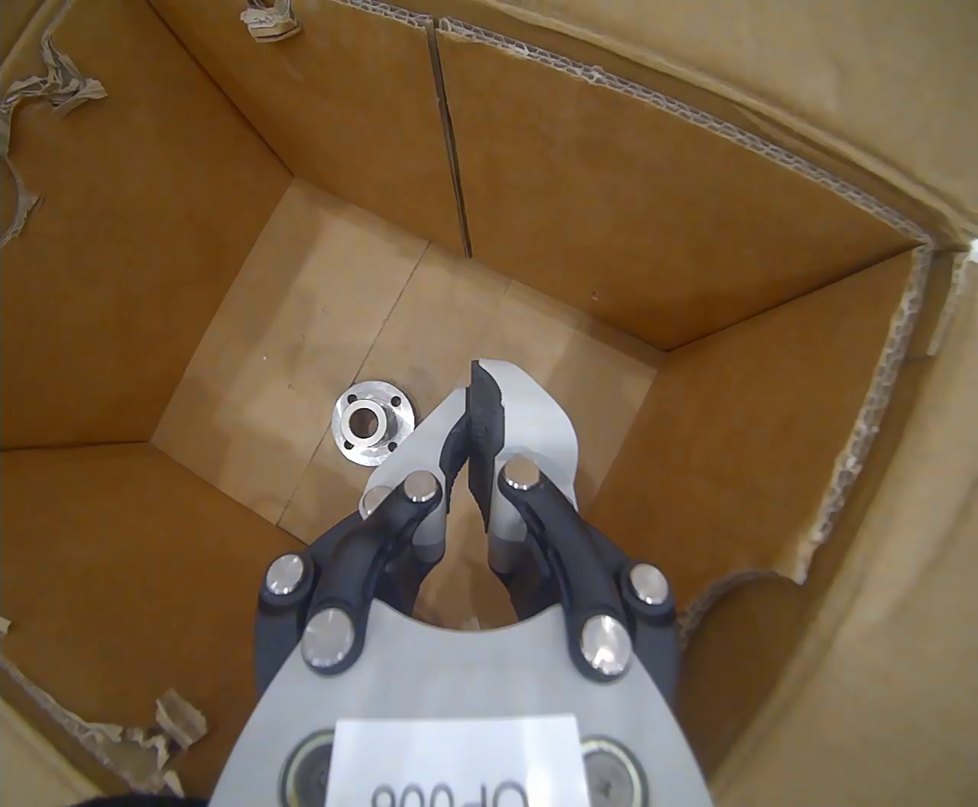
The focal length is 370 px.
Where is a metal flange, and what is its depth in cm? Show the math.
Position in the image: (373, 421)
Opposite edges: (338, 450), (401, 389)
Apparent size = √((401 - 338)² + (450 - 389)²) = 88 px
Actual size ≈ 5.5 cm
Depth = focal length × actual size / apparent size = 370 × 5.5 / 88 = 23.1 cm
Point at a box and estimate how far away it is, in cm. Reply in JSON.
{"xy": [581, 229], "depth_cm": 15.3}
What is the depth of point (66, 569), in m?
0.142
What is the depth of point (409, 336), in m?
0.246
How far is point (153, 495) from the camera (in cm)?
21.2
